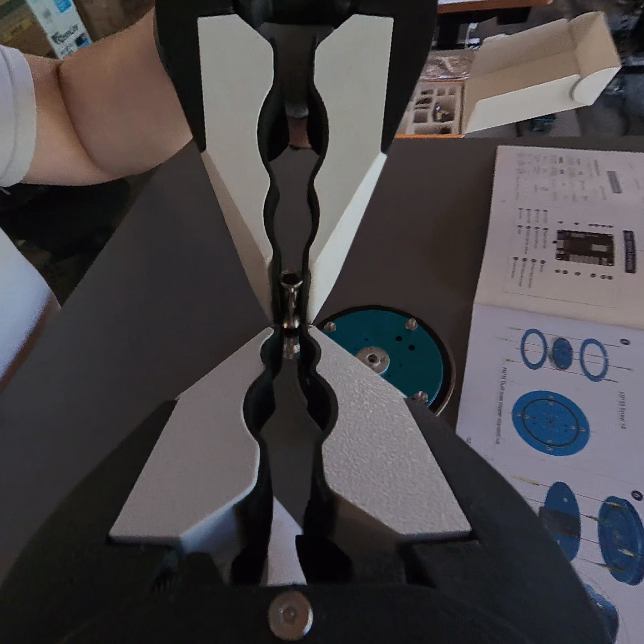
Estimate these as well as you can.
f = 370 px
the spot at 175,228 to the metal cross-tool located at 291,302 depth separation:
223 mm
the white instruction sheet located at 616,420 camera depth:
217 mm
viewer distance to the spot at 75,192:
1675 mm
